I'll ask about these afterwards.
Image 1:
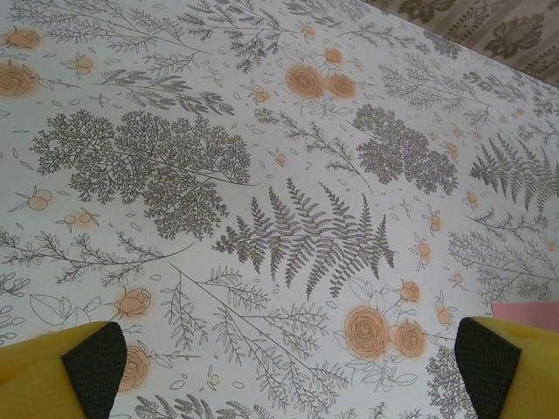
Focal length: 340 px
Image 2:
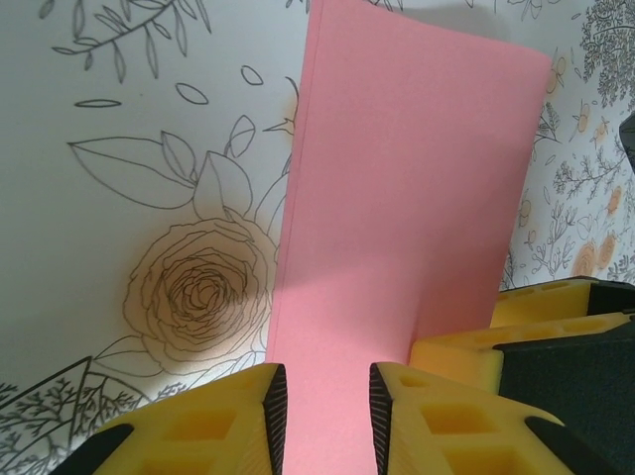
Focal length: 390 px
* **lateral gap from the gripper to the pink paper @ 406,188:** right by 3 cm
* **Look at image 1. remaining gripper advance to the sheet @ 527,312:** 19 cm
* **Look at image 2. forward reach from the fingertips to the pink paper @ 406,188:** 5 cm
